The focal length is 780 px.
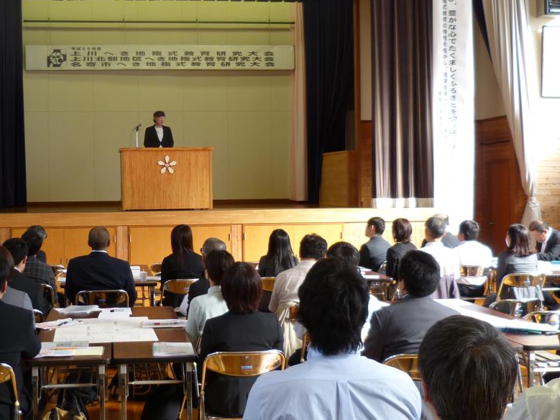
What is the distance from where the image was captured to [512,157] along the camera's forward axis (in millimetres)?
11182

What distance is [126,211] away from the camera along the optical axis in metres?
9.46

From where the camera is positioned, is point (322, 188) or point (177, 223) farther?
point (322, 188)

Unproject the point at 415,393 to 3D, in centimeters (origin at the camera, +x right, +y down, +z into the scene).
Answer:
(36, 49, 218)

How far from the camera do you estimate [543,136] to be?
423 inches

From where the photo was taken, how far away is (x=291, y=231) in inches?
396

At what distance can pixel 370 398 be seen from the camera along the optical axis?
2099mm

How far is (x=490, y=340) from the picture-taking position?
157 centimetres

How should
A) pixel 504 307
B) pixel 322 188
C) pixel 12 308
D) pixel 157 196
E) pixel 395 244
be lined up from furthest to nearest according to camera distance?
pixel 322 188
pixel 157 196
pixel 395 244
pixel 504 307
pixel 12 308

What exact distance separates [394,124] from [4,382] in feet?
26.0

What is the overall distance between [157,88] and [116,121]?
980mm

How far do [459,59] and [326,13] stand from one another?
3834 millimetres

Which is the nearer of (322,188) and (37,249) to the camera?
(37,249)

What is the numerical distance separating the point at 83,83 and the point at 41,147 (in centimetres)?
142

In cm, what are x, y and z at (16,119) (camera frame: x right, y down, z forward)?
(-441, -152, 1257)

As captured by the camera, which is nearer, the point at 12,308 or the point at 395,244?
the point at 12,308

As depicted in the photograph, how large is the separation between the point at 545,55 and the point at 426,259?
797cm

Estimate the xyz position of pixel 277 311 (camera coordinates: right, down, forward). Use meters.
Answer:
(-0.02, 0.60, 4.67)

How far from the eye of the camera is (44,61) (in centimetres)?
1352

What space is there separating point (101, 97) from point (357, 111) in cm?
498

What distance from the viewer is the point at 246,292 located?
130 inches

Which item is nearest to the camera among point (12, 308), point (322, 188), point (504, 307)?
point (12, 308)

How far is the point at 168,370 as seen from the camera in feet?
14.6
